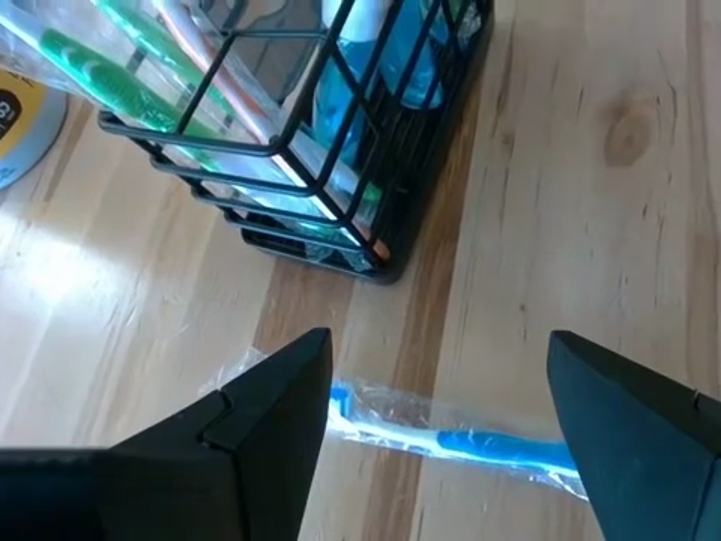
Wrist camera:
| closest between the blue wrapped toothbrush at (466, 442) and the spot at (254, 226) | blue wrapped toothbrush at (466, 442) |
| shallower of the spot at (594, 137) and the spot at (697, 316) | spot at (697, 316) |
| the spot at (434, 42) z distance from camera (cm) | 20 |
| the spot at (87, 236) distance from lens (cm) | 30 |
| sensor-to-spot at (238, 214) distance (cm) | 21 |
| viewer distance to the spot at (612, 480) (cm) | 8 |
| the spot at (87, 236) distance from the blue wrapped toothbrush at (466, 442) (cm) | 25 |
